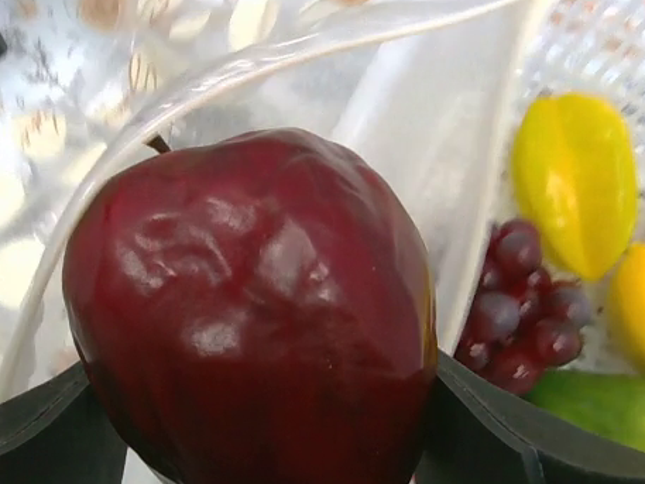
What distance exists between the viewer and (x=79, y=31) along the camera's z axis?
1.103 ft

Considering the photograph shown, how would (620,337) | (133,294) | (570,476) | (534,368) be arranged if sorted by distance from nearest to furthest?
(570,476), (133,294), (534,368), (620,337)

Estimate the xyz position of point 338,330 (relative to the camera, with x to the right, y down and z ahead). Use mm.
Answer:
(2, 15, 92)

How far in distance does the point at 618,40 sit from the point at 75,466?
313 mm

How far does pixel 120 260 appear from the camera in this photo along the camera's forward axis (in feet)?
0.290

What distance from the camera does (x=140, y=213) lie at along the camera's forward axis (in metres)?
0.091

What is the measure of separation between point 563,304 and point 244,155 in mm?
201

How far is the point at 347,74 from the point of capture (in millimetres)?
329

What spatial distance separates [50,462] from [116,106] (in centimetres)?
28.0

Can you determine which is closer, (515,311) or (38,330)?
(515,311)

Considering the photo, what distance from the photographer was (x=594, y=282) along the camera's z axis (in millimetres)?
301

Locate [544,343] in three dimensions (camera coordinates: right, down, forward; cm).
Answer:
(9.5, 4.4, 24.5)

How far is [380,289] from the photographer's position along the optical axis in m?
0.097

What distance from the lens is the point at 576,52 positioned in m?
0.313

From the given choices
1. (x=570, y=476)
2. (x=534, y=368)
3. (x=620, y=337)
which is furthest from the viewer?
(x=620, y=337)

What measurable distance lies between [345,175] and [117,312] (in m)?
0.047

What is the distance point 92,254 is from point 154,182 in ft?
0.053

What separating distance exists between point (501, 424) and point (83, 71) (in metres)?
0.325

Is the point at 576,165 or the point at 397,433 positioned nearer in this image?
the point at 397,433

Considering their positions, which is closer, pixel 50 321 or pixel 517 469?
pixel 517 469

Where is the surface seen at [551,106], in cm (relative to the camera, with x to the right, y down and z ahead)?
(11.9, -7.0, 30.4)

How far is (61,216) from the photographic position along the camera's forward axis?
0.283 meters

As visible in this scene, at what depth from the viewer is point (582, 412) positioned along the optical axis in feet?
0.816
